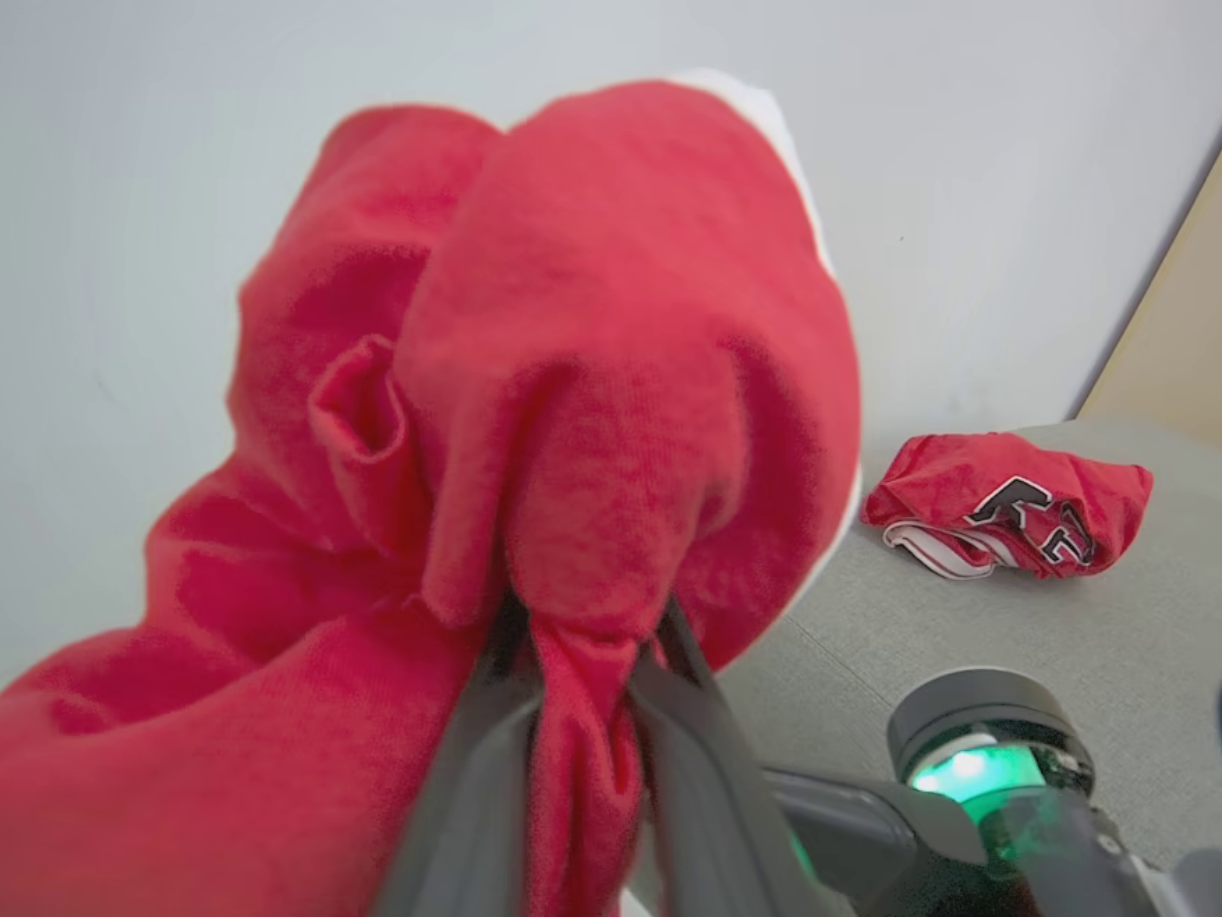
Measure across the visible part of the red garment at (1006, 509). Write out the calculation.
Physical size ≈ 10.5 cm
Endpoints: (1006, 434), (1006, 565)
Apparent size = 565 − 434 = 131 px
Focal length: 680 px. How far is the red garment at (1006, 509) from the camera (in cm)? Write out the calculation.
Depth = focal length × physical size ÷ apparent size = 680 × 10.5 ÷ 131 = 54.5 cm
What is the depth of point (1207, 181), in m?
1.263
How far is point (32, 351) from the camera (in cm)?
51.9
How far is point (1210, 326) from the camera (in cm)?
128.2
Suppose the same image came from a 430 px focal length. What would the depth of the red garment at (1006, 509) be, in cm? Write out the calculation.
Depth = focal length × physical size ÷ apparent size = 430 × 10.5 ÷ 131 = 34.5 cm
